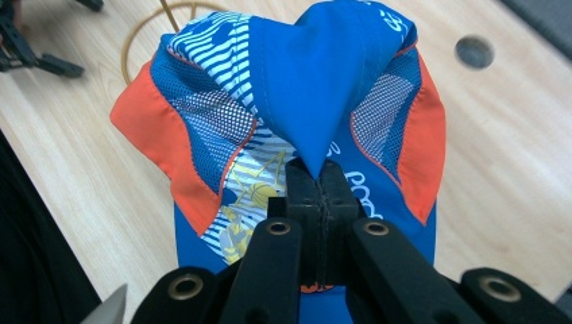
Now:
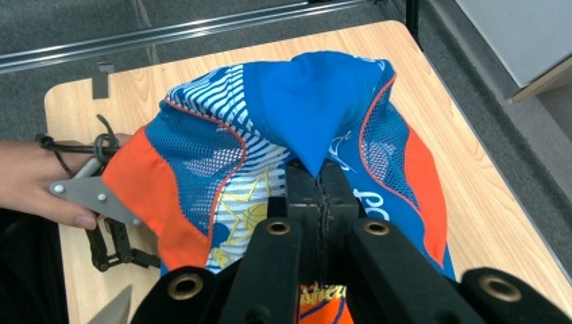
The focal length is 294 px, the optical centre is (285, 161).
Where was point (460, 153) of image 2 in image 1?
out of view
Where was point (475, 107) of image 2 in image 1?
out of view
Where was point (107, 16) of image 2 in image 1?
out of view
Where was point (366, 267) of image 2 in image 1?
on the gripper
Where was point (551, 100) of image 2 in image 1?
out of view
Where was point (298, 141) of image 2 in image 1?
moved
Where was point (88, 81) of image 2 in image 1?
out of view
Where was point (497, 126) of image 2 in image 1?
out of view
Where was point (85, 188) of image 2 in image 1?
out of view
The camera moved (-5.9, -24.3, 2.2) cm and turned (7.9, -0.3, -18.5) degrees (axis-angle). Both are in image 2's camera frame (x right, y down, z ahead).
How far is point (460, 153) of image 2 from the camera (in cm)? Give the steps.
In image 1: out of view, so can't triangulate
Depth by eye ~ 45.3 cm
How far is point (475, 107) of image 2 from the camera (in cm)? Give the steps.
In image 1: out of view, so can't triangulate
Depth by eye ~ 126.3 cm
